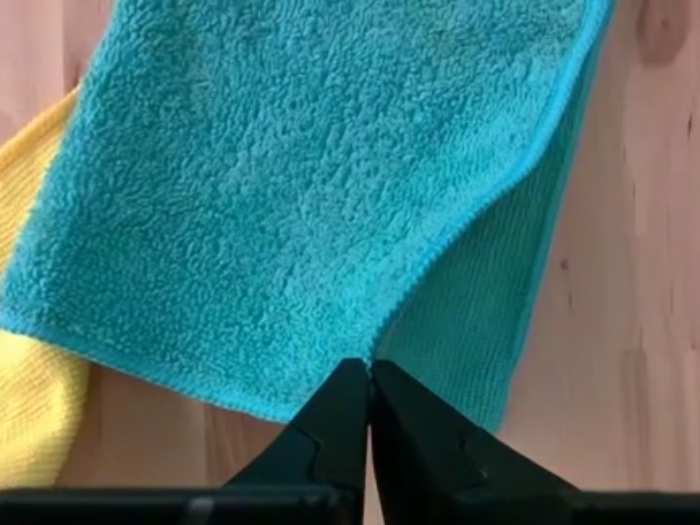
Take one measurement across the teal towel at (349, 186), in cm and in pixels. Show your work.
True size ≈ 14.4 cm
Endpoints: (74, 114), (549, 239)
Apparent size = √((549 − 74)² + (239 − 114)²) = 491 px
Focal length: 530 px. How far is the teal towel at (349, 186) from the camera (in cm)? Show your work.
Depth = focal length × true size / apparent size = 530 × 14.4 / 491 = 15.5 cm
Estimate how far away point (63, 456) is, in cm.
15.9
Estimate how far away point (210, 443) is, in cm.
17.4
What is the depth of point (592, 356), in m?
0.173
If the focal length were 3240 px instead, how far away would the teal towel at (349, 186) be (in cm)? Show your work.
Depth = focal length × true size / apparent size = 3240 × 14.4 / 491 = 95.0 cm
